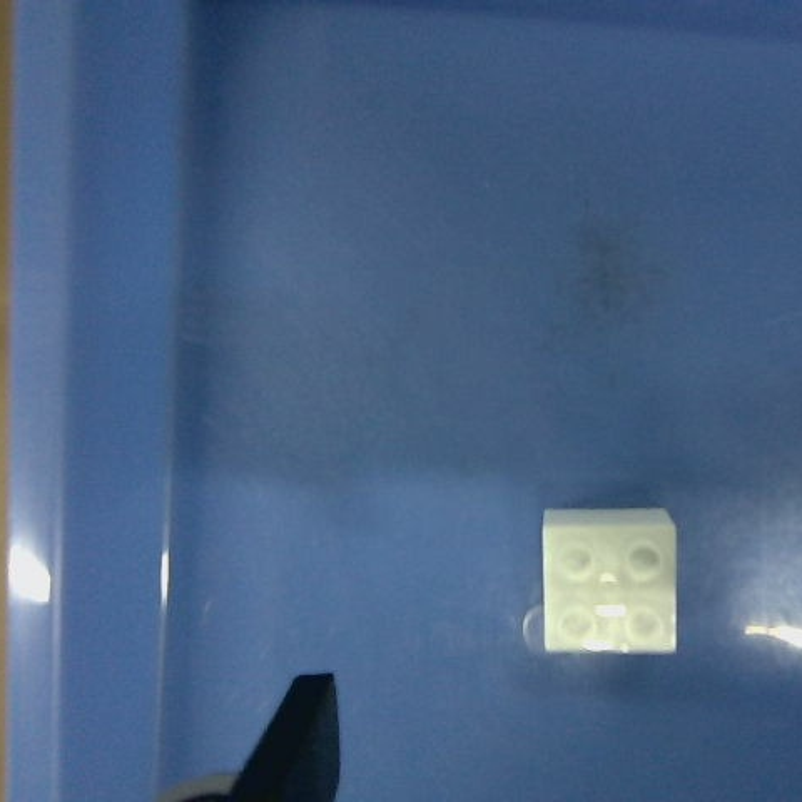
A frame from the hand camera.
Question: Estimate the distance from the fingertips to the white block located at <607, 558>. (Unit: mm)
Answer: 30 mm

